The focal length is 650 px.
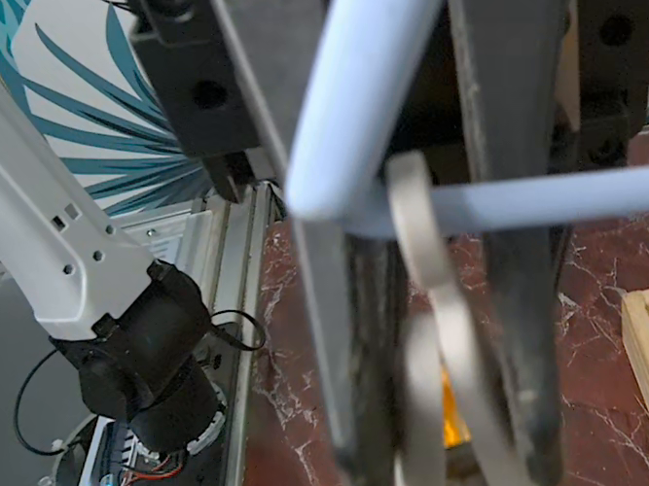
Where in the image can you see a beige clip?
[433, 357]

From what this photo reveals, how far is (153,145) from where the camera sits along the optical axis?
2.624ft

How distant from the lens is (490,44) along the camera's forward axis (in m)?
0.087

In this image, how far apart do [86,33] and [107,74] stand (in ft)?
0.137

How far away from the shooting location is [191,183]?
83.1 centimetres

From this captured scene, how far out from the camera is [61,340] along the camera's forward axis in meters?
0.489

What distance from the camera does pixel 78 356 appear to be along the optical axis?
494 mm

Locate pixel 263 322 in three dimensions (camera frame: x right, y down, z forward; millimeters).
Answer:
(-49, 69, 658)

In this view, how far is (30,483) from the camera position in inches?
23.72

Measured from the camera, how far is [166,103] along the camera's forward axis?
147 mm

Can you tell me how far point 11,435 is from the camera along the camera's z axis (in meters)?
0.648

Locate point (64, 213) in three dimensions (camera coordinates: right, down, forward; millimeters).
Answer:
(-151, -18, 460)
